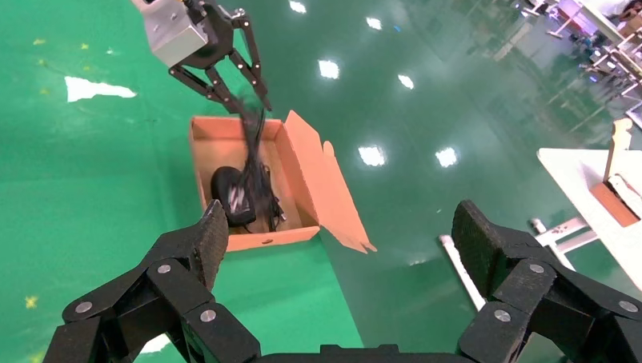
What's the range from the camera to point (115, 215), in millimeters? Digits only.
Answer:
507
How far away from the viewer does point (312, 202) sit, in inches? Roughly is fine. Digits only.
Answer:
24
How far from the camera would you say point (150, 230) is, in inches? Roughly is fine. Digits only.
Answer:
20
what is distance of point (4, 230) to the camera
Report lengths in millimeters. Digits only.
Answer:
435
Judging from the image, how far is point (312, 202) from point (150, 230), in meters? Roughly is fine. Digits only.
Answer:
0.26
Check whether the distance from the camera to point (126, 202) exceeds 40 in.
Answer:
no
